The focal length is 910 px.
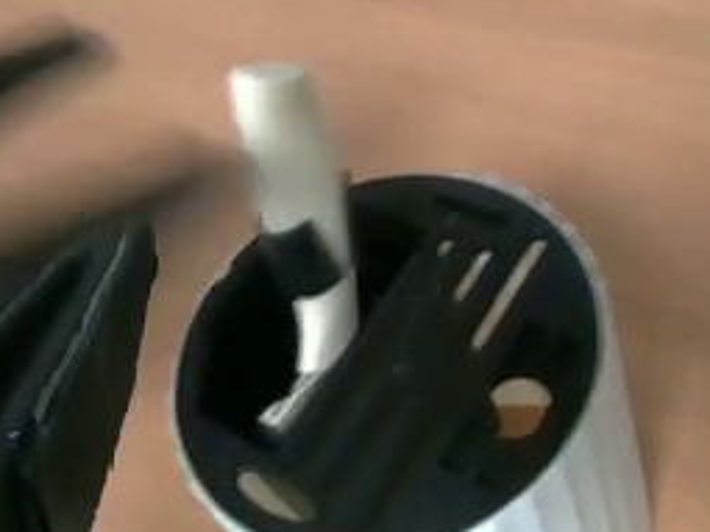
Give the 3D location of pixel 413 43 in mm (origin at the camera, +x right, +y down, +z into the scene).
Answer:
(49, -180, 736)

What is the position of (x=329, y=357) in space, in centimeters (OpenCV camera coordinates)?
(-0.8, 3.1, 31.0)

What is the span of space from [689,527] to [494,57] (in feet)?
1.285

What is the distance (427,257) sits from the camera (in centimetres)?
32.3

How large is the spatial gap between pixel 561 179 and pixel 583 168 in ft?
0.057

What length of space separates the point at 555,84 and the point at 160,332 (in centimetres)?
32.8

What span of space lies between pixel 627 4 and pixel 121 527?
507 millimetres

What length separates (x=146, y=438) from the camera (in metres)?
0.566

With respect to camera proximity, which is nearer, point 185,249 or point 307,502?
point 307,502

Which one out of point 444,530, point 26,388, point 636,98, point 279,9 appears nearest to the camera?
point 26,388

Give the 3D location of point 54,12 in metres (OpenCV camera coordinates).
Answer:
(-0.297, -0.253, 0.936)

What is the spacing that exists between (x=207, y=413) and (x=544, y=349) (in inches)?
4.59

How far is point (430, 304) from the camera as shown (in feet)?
1.023

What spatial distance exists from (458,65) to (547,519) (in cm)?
47.9

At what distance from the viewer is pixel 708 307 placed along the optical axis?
0.507 metres

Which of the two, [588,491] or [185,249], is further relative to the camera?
[185,249]

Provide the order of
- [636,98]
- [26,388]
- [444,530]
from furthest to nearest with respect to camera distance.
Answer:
[636,98], [444,530], [26,388]

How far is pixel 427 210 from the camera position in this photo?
33.3 cm

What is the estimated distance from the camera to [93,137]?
0.788m

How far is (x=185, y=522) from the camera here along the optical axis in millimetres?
525

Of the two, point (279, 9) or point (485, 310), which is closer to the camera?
point (485, 310)

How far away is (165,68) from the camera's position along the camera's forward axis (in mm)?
821

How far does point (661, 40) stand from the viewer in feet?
2.121
